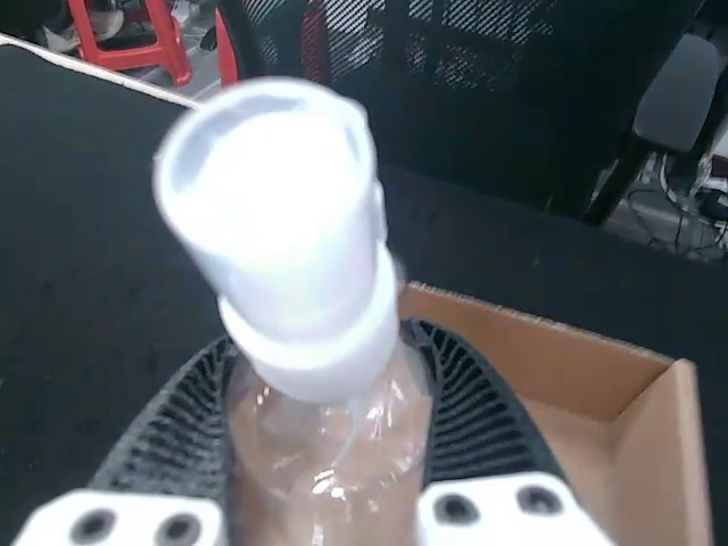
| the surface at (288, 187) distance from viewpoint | 6.6 cm. |
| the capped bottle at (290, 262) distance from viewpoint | 6.4 cm. |
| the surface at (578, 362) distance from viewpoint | 22.4 cm. |
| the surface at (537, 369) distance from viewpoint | 23.6 cm. |
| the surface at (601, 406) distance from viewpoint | 23.1 cm. |
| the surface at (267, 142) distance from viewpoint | 6.9 cm. |
